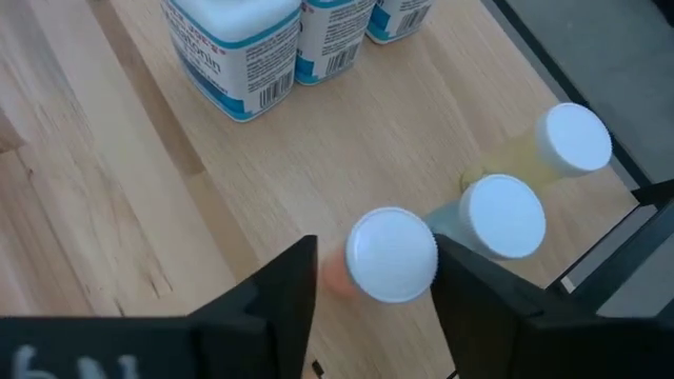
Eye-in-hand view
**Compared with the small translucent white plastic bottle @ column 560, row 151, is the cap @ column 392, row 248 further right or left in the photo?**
left

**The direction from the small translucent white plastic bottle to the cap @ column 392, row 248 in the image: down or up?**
down

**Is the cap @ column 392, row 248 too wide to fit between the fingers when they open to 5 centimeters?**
no

